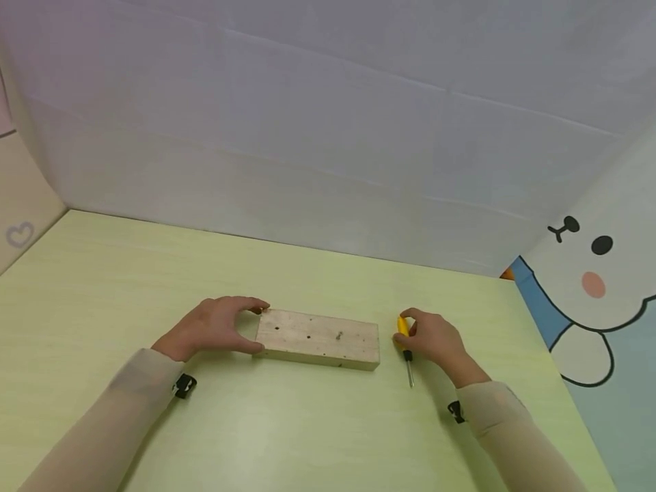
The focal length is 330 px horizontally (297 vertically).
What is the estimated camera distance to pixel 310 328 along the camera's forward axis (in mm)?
535

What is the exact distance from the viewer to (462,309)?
66.7 cm

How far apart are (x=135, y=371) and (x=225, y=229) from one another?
354 mm

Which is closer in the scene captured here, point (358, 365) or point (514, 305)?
point (358, 365)

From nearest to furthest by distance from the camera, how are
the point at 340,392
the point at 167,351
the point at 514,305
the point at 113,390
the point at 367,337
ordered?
1. the point at 113,390
2. the point at 167,351
3. the point at 340,392
4. the point at 367,337
5. the point at 514,305

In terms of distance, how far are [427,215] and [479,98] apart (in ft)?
0.785

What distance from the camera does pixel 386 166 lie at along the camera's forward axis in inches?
22.40

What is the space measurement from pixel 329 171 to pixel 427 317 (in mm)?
322

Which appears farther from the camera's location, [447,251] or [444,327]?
[447,251]

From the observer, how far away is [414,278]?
2.322ft

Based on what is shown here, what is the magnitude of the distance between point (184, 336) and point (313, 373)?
0.674 feet

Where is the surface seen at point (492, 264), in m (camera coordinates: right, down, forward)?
(0.377, 0.046, 0.749)

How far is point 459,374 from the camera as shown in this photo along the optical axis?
1.489 feet

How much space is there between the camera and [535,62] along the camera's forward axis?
1.474 ft

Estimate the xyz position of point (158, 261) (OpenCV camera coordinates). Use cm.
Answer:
(-31.0, 3.1, 59.6)

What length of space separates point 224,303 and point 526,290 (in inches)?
25.05

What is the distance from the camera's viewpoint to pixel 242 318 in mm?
565

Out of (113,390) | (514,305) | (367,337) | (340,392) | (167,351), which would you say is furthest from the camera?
(514,305)

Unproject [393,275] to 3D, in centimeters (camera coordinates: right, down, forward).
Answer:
(14.0, 7.0, 70.2)

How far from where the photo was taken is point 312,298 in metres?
0.594

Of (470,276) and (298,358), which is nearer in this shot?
(298,358)

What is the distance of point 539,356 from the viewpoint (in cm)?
61.3

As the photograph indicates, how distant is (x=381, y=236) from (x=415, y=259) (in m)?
0.116
